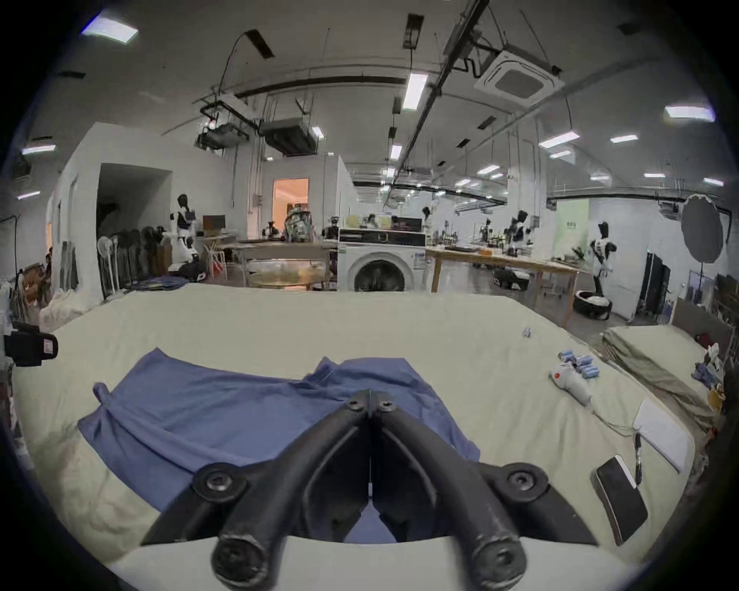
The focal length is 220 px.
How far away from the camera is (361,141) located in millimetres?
6929

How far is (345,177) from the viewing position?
6756 mm

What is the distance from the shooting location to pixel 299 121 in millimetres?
3925

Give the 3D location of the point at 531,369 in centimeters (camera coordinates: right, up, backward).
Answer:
(39.2, -17.9, -41.5)

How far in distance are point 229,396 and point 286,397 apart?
10.7 centimetres

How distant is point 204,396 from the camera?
294mm

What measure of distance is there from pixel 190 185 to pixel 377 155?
636.6 centimetres

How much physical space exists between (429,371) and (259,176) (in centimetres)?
704.9

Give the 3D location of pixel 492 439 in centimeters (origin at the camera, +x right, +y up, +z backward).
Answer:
(19.0, -22.3, -25.5)

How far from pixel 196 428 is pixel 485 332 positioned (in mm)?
745

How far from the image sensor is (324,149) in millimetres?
7177

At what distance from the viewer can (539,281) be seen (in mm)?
2104

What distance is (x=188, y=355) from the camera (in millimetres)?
396

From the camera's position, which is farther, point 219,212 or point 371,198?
point 371,198

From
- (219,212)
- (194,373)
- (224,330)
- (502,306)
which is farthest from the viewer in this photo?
(219,212)

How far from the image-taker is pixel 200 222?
419.4 centimetres

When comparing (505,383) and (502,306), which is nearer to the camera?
(505,383)

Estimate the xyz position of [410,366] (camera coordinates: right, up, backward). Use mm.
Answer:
(78, -136, -400)

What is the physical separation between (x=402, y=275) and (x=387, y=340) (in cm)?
97.4

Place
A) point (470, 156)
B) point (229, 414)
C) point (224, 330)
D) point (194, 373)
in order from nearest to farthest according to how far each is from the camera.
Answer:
point (229, 414)
point (194, 373)
point (224, 330)
point (470, 156)

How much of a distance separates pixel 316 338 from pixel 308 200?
6.30 m

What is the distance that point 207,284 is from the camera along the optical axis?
966 mm

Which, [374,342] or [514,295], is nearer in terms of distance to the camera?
[374,342]
